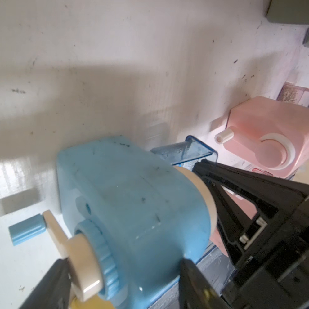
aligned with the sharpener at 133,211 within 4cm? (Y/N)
Y
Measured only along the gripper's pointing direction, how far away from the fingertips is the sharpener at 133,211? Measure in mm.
8mm
